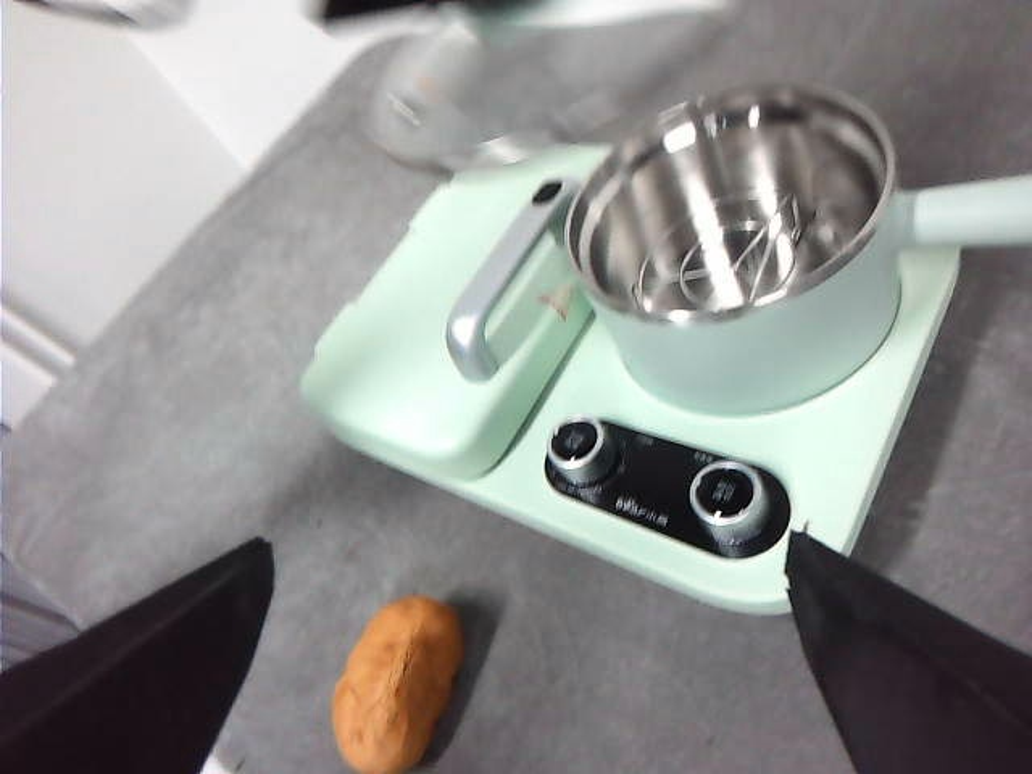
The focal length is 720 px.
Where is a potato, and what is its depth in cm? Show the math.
Pixel: (399, 682)
Edge pixels: (345, 662), (447, 708)
Span in pixels = sqrt((447 - 345)**2 + (708 - 662)**2) = 112 px
Actual span ~ 6.2 cm
Distance from the camera = focal length * actual span / span in pixels = 720 * 6.2 / 112 = 39.9 cm
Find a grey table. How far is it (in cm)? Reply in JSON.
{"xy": [195, 468], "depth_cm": 62.4}
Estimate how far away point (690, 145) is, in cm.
38.0
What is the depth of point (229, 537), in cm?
55.7
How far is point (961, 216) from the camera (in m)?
0.32
